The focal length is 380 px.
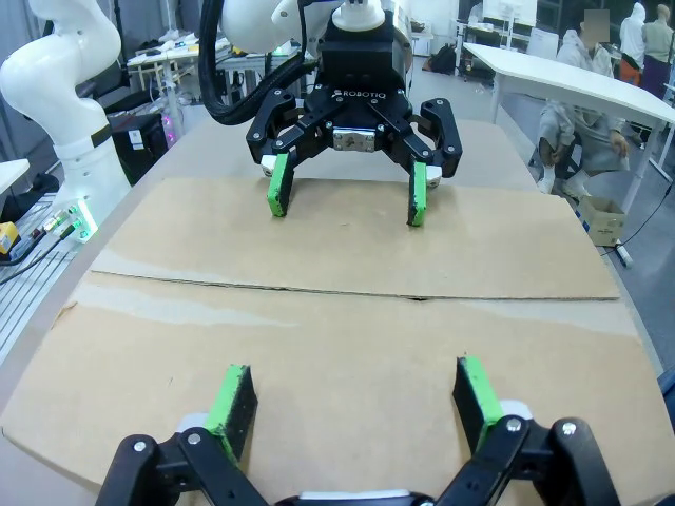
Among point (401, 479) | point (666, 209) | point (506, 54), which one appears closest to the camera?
point (401, 479)

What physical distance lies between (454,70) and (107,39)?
439.2cm

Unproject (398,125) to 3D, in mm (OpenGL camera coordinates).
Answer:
(42, 95, -253)

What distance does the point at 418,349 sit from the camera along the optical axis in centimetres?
17.4

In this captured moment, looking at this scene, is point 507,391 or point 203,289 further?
point 203,289

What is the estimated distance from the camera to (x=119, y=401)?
0.149m

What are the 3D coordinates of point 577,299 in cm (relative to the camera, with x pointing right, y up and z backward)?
(14.1, -2.3, -19.2)

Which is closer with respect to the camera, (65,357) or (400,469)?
(400,469)

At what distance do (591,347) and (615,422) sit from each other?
43 millimetres

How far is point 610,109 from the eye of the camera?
1088mm

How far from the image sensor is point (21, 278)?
0.545 m

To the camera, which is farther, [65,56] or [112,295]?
[65,56]

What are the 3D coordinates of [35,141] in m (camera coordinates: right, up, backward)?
(-3.114, 1.230, -2.876)

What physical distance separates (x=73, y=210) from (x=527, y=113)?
3.569m

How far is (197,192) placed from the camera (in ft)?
0.933

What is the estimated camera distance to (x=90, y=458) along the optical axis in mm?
124

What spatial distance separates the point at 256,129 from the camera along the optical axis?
0.258 m

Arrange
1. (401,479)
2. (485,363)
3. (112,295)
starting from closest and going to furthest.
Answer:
(401,479)
(485,363)
(112,295)

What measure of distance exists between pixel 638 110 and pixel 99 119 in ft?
5.489

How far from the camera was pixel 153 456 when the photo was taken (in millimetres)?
85

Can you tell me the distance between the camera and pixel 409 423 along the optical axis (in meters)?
0.144

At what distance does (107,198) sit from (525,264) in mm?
675
